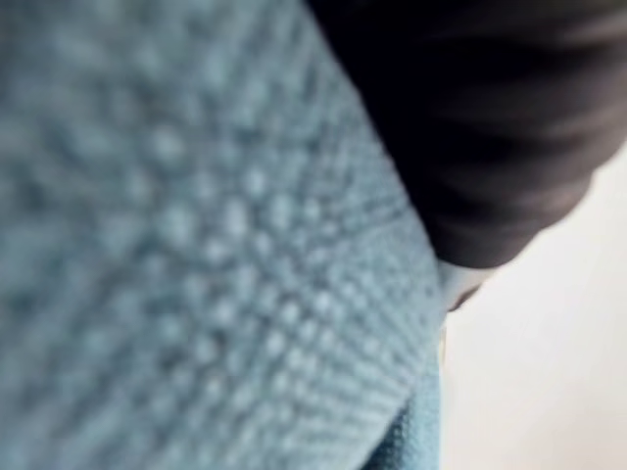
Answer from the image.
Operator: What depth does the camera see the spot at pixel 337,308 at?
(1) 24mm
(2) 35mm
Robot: (2)
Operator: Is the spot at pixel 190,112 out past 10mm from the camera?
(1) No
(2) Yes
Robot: (2)
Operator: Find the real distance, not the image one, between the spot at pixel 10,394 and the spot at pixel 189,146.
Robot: 26mm
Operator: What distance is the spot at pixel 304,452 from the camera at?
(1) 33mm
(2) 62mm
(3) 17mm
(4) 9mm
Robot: (1)
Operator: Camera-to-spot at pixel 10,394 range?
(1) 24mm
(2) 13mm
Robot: (1)
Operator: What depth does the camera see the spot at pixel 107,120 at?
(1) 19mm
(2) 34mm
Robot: (1)
